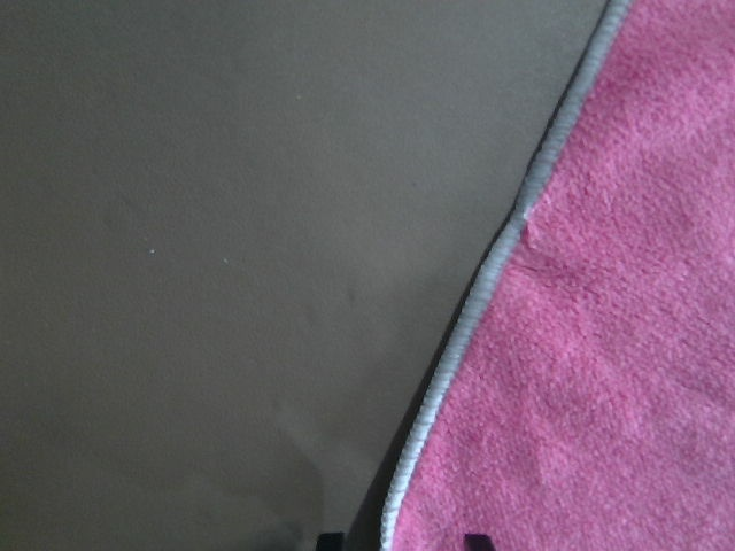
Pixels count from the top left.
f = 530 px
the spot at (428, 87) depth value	16.2 centimeters
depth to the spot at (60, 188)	15.1 centimeters
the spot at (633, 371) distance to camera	17.3 centimeters
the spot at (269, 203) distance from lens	15.9 centimeters
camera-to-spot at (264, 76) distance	15.6 centimeters
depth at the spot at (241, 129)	15.6 centimeters
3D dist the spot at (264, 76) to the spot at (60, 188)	6.6 centimeters
